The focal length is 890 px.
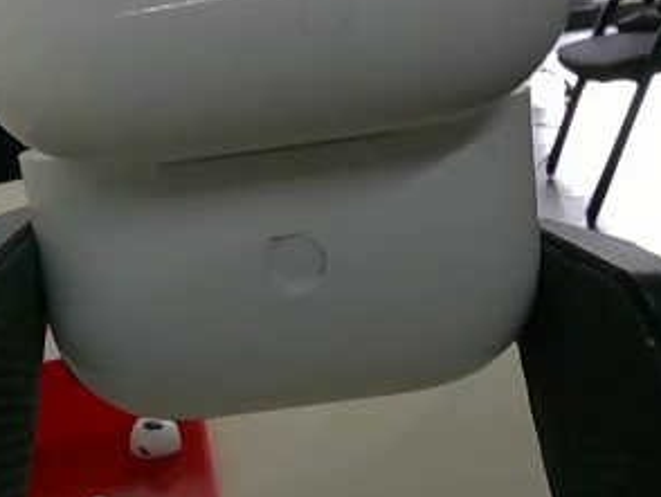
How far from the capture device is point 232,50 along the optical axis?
0.237 ft

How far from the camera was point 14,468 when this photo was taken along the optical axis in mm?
79

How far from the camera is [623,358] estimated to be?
0.078 meters

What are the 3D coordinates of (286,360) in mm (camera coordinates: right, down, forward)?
(-4, 11, 88)

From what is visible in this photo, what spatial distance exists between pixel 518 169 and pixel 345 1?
2.5 centimetres

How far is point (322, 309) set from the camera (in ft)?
0.283

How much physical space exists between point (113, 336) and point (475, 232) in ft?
0.119

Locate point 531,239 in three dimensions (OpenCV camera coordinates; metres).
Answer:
(0.020, -0.001, 0.091)

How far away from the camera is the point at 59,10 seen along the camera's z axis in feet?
0.237

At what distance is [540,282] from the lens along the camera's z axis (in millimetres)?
95

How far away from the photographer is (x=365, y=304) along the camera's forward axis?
3.39 inches

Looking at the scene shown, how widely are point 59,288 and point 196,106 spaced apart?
27 mm

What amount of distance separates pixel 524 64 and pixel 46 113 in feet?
0.138

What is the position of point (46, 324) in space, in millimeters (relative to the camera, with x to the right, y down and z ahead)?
(-31, 8, 93)

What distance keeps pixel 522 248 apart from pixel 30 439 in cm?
5.2

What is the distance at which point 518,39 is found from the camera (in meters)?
0.077

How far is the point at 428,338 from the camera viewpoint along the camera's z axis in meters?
0.088
